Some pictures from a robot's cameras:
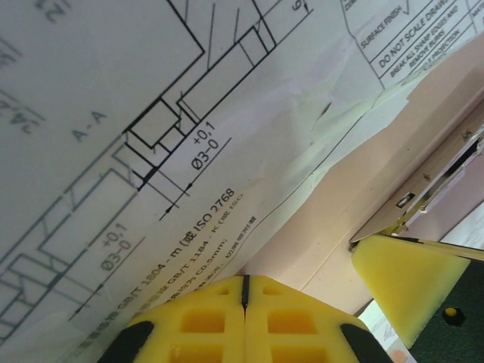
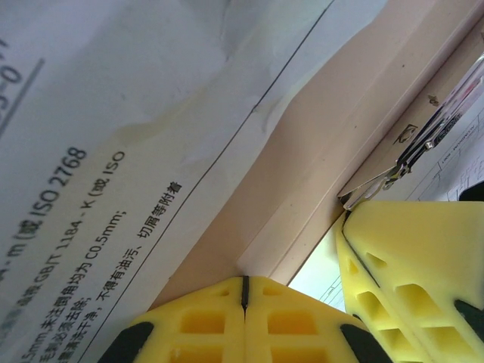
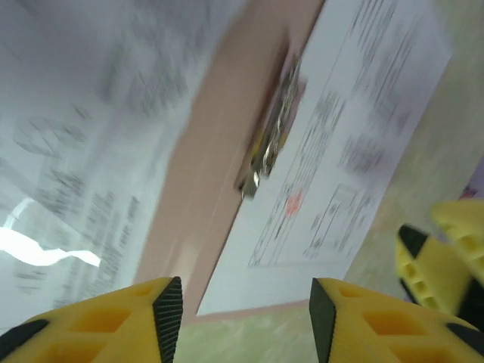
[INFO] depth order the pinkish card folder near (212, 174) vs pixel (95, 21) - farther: The pinkish card folder near (212, 174).
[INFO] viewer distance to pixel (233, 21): 0.156 m.
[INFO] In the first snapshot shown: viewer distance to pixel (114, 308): 0.065 m.
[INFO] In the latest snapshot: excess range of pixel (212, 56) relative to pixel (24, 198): 0.029 m.
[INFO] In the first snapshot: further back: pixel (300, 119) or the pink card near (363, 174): The pink card near (363, 174).
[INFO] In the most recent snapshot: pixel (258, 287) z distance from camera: 0.253 m.
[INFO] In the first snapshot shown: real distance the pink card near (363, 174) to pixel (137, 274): 0.080 m.
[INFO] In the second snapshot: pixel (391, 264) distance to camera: 0.090 m.
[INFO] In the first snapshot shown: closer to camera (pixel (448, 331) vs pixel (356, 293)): Pixel (448, 331).
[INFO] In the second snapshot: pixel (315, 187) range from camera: 0.086 m.
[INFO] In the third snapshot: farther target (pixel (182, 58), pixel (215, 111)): Pixel (215, 111).
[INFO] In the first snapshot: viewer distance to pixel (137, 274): 0.065 m.
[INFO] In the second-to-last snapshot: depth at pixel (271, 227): 0.081 m.
